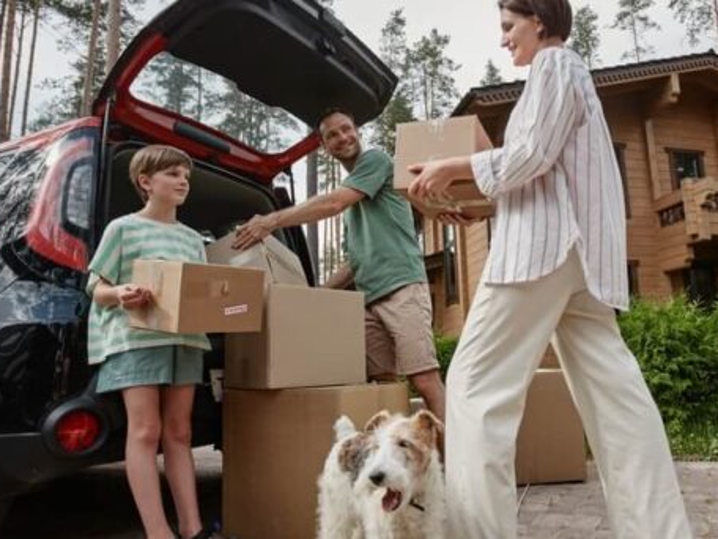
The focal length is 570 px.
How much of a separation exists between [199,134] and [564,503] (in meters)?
2.59

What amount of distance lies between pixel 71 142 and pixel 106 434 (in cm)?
114

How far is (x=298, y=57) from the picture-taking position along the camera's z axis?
9.05 feet

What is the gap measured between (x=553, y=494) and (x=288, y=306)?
184 centimetres

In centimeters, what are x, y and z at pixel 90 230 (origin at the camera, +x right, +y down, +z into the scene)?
(-99, -15, 235)

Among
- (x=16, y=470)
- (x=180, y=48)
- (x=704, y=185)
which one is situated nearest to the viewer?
(x=16, y=470)

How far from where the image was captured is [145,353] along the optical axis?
6.82 ft

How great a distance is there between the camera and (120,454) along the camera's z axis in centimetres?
221

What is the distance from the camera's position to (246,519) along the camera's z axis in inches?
92.7

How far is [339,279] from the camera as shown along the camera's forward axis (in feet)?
10.2

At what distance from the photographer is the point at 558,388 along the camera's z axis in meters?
3.28

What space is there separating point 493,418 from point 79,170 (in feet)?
6.11

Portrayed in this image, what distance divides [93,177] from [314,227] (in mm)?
15779

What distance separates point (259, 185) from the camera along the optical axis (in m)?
3.38

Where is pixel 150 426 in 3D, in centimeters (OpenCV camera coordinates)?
(-70, 54, 209)

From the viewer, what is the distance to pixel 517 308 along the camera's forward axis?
4.90 feet

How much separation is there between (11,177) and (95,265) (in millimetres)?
809

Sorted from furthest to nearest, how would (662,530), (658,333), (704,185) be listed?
(704,185)
(658,333)
(662,530)

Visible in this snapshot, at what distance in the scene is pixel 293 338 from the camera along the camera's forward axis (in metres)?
2.25

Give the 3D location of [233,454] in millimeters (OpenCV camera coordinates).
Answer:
(-489, 747, 2413)

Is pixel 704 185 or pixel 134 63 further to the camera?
pixel 704 185

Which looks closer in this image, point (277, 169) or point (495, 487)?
point (495, 487)
